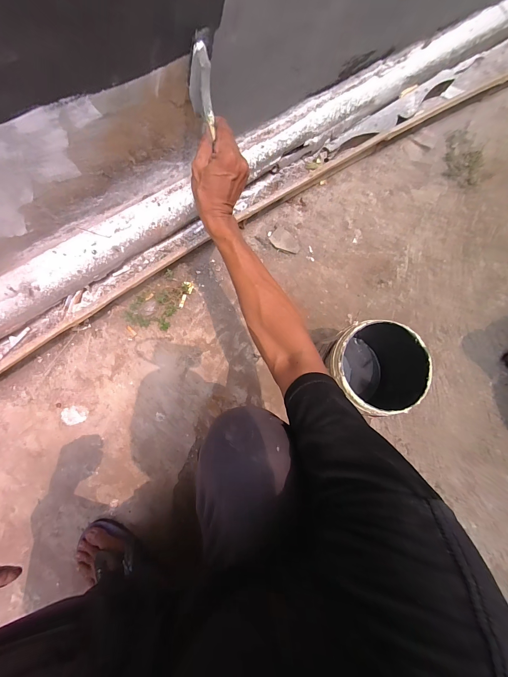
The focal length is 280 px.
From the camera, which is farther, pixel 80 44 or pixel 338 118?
pixel 338 118

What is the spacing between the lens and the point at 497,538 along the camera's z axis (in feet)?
2.17

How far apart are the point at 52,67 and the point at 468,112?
0.96m

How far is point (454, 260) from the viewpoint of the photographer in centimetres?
76.7

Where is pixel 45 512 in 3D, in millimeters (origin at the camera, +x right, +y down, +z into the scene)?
(-406, 338, 517)

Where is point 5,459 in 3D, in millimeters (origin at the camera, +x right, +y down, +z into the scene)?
(-483, 234, 515)

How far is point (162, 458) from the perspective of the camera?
57.7 centimetres

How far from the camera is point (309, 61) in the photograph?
23.96 inches

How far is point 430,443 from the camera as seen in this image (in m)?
0.67

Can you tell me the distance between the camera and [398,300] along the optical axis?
0.73 meters

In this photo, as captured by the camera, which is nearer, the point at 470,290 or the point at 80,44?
the point at 80,44

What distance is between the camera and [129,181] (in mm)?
549

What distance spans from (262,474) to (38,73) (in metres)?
0.52

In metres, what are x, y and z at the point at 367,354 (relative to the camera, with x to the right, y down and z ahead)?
(0.245, 0.036, 0.638)

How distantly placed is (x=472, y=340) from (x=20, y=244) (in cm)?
100.4

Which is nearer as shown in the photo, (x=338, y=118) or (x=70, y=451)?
(x=70, y=451)

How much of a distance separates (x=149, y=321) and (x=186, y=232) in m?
0.22

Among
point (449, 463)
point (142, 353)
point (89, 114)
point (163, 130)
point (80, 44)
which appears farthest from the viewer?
point (449, 463)

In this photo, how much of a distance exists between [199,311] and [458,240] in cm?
68.1

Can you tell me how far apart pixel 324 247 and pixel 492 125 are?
0.56m

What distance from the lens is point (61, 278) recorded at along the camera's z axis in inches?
21.15

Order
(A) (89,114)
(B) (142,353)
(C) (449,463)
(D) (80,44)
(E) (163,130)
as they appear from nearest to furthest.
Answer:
(D) (80,44) → (A) (89,114) → (E) (163,130) → (B) (142,353) → (C) (449,463)

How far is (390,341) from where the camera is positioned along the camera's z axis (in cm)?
58.8
